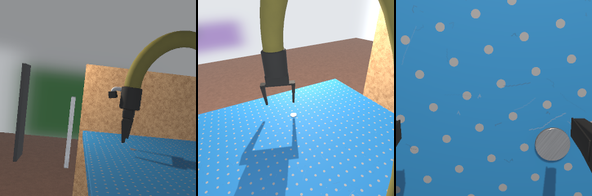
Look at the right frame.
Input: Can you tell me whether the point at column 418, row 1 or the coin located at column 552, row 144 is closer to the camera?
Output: Should be the point at column 418, row 1.
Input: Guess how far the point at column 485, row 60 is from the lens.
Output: Maybe 17.2 centimeters.
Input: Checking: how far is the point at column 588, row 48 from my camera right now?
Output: That's 17.1 centimeters.
